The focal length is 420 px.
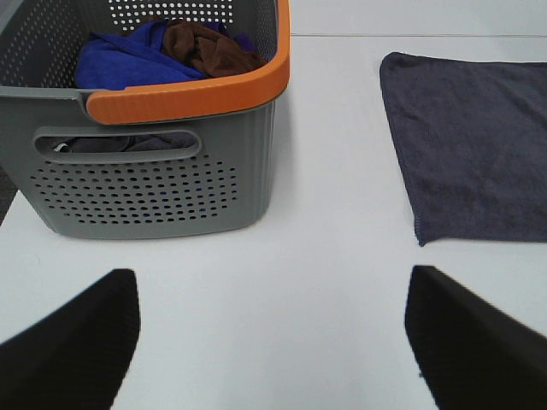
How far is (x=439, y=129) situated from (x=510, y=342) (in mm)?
511

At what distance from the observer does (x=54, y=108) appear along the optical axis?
0.28 meters

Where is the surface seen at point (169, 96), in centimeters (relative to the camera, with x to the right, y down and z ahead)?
(-6.8, -6.0, 28.2)

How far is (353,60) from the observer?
2.162ft

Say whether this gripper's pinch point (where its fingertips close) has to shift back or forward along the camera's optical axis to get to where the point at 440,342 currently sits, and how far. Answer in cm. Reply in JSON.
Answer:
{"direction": "back", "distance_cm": 2.0}

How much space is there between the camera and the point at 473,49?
685mm

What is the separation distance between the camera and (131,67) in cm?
51.2

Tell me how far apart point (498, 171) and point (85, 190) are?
0.45 m

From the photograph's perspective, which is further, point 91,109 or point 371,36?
point 371,36

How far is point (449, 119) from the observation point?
1.845ft

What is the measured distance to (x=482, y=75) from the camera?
631mm

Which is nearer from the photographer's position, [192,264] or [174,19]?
[192,264]

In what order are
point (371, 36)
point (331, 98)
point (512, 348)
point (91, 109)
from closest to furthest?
point (512, 348) → point (91, 109) → point (331, 98) → point (371, 36)

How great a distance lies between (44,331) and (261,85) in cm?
23.7

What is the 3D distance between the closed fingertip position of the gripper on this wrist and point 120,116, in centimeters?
21.1

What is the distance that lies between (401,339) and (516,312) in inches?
4.46

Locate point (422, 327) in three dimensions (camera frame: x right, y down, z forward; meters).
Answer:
(0.039, 0.037, 0.111)

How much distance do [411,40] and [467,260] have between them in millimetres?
420

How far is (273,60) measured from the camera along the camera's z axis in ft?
1.00

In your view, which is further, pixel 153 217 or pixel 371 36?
pixel 371 36

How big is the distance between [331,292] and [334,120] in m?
0.25

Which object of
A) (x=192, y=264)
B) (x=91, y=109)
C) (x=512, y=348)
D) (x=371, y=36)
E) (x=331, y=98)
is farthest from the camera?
(x=371, y=36)

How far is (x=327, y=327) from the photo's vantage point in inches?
14.77

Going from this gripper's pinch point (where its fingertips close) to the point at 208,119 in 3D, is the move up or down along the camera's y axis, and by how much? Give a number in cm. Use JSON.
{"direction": "up", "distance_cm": 8.1}

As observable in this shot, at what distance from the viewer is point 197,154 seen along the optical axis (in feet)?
1.09

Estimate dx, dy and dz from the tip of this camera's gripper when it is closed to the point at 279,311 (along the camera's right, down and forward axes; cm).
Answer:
(0.6, 8.2, 26.3)

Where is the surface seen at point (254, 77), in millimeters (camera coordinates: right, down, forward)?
(-12, -75, 291)
